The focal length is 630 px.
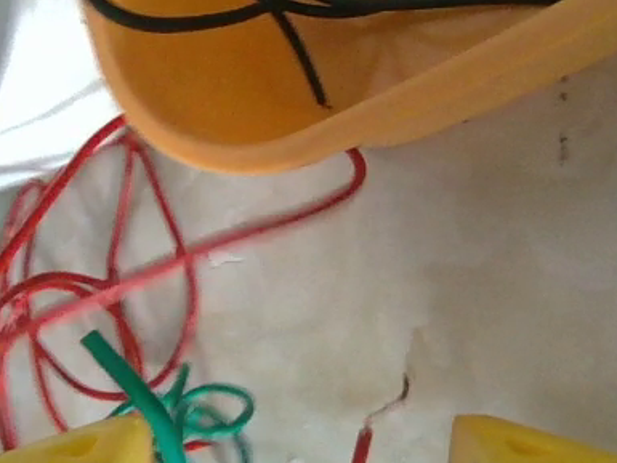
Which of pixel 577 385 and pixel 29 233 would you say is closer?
pixel 577 385

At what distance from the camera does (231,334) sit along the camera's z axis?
0.209 m

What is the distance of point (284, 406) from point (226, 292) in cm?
4.1

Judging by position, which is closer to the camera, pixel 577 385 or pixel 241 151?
pixel 241 151

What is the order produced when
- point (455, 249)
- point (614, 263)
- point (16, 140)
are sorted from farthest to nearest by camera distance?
1. point (16, 140)
2. point (455, 249)
3. point (614, 263)

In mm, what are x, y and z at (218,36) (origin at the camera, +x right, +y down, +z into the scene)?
(-24, -52, 164)

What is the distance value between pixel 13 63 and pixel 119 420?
116 millimetres

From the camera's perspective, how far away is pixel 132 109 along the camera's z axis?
135mm

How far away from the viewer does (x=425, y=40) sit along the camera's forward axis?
0.163 m

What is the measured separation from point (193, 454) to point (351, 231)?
3.96 inches

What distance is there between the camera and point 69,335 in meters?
0.256

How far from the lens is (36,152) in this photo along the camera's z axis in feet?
0.683

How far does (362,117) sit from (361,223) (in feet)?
0.257

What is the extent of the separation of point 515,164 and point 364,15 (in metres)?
0.056

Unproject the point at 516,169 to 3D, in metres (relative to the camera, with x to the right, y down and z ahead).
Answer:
(0.051, -0.015, 0.155)

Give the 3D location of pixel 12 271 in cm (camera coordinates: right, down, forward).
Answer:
(-13.1, 1.8, 27.5)

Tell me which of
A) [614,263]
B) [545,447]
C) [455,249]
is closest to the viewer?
[545,447]

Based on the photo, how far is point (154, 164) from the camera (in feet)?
0.743

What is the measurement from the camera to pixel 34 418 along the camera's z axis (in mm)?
272

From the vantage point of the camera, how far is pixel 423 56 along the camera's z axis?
164 millimetres

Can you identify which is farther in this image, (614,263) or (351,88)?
(351,88)

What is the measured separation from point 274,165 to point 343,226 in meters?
0.071

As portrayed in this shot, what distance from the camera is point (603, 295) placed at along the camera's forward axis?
0.146m
